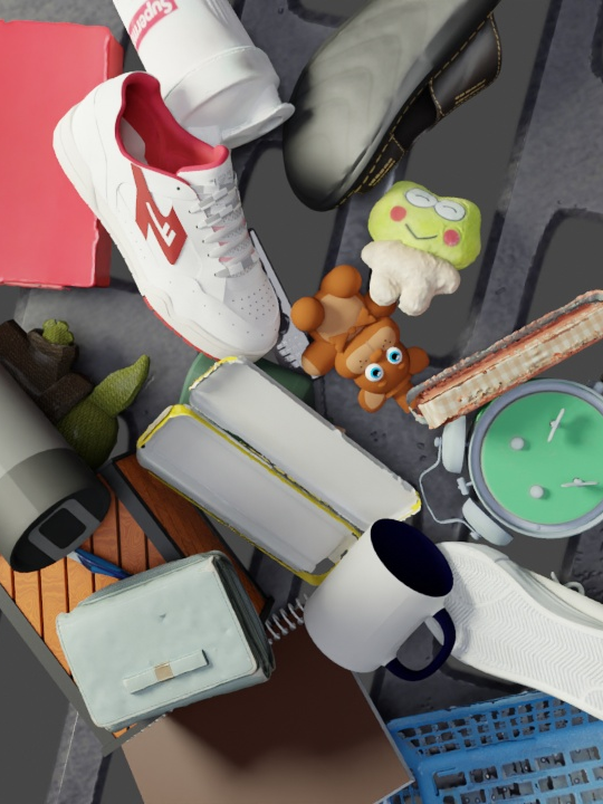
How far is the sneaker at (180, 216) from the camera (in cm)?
76.9
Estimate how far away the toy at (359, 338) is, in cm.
82.1
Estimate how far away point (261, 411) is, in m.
0.797
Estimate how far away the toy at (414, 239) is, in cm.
80.6
